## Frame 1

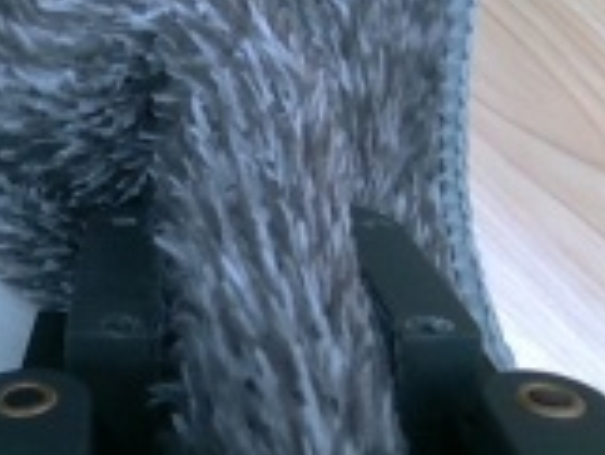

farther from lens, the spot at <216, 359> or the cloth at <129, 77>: cloth at <129, 77>
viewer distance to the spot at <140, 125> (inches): 4.3
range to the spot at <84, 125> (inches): 4.4
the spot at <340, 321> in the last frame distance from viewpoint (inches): 3.3
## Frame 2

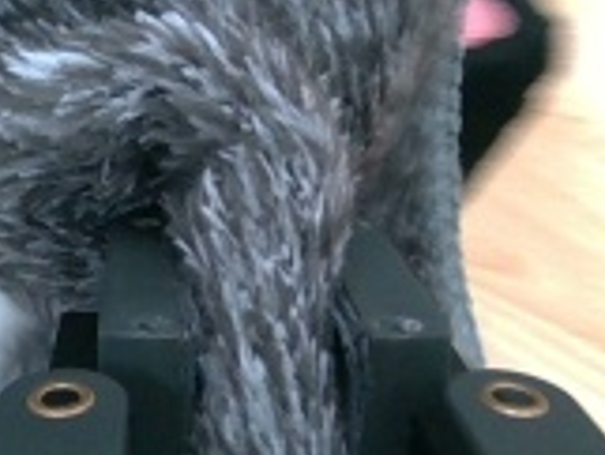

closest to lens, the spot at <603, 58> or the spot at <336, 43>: spot at <336, 43>
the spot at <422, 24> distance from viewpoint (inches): 4.0
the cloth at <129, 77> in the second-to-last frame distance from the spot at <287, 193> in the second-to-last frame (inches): 1.3
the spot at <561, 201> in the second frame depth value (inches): 11.2
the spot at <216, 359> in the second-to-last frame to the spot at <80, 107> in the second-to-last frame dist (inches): 2.0
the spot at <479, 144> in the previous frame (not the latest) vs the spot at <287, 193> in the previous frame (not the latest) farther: spot at <479, 144> in the previous frame (not the latest)
